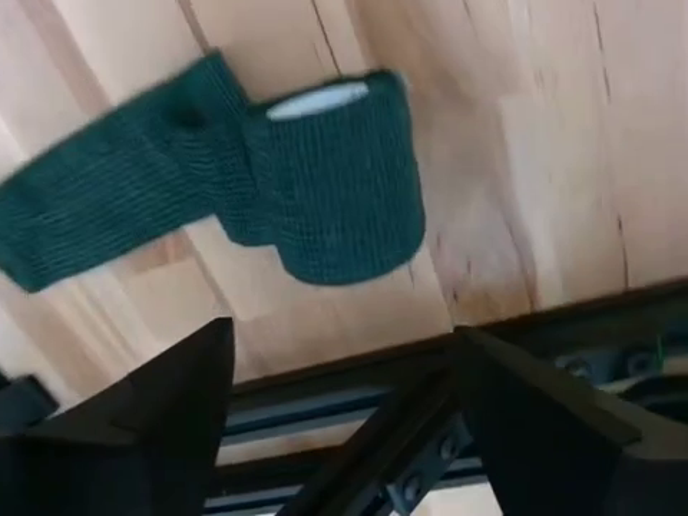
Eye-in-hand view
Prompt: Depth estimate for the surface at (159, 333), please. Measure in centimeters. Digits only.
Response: 21.1

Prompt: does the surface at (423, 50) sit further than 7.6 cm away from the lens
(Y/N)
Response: Y.

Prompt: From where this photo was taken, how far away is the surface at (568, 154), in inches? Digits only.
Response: 6.3

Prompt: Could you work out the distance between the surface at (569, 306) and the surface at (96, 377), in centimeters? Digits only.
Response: 22.4

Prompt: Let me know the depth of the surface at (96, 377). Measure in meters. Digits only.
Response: 0.229

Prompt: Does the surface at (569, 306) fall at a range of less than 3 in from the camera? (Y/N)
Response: N.

